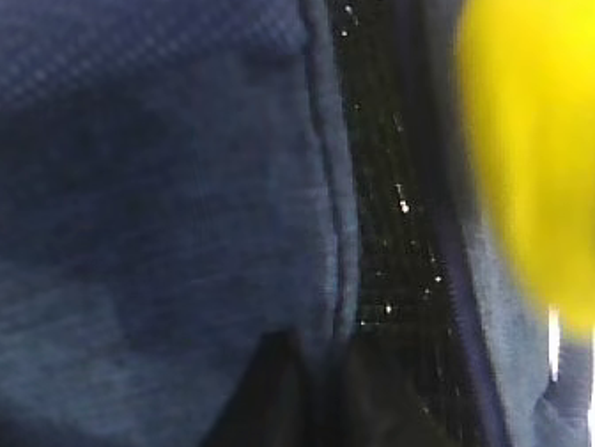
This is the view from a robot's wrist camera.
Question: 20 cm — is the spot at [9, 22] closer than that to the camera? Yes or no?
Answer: yes

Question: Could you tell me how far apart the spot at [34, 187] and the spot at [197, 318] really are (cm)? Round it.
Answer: 3 cm

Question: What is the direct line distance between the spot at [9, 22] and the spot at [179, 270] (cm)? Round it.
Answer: 4 cm

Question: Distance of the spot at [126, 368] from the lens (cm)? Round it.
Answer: 12 cm

